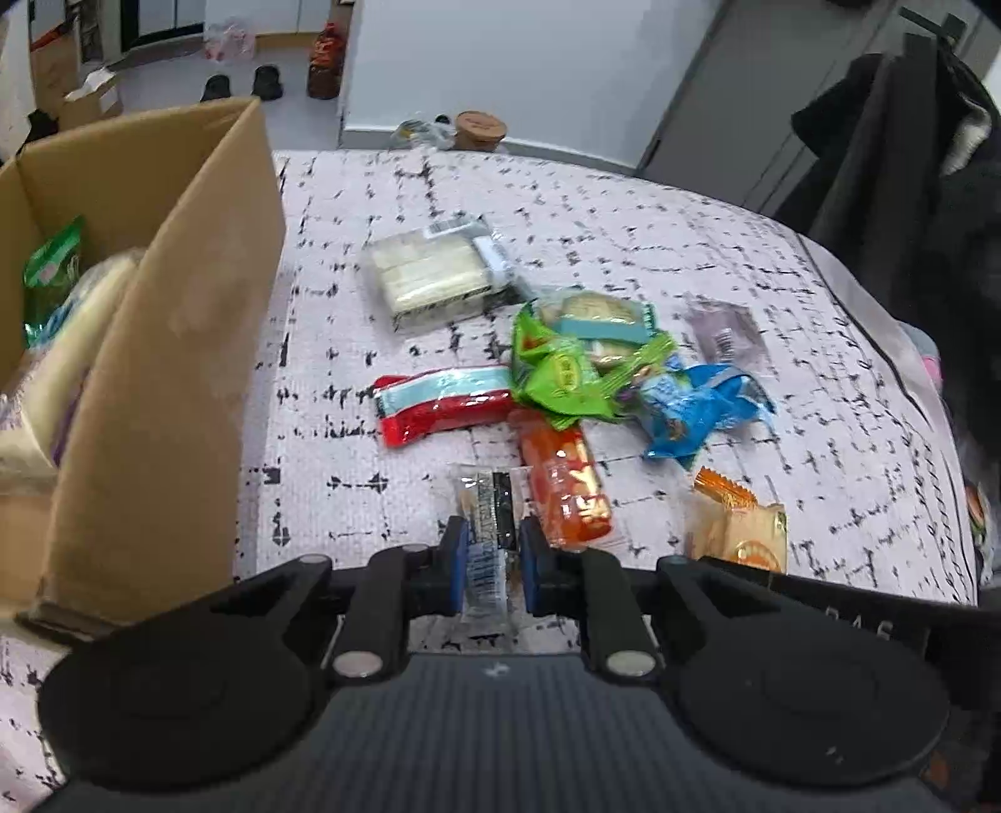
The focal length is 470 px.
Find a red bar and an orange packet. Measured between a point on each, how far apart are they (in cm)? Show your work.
Red bar: at (442, 410), depth ≈ 18.5 cm
Orange packet: at (567, 488), depth ≈ 17.1 cm
Difference in the image plane ≈ 5.6 cm
Depth difference = 18.5 - 17.1 = 1.4 cm
Straight-line distance = √(difference in the image plane² + depth difference²) = √(5.6² + 1.4²) = 5.8 cm
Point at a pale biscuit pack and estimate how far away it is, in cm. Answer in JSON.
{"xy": [432, 279], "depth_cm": 21.0}
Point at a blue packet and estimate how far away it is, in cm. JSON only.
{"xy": [701, 410], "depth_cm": 19.2}
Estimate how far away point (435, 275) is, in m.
0.21
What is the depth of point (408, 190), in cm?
27.5
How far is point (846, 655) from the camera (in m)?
0.05
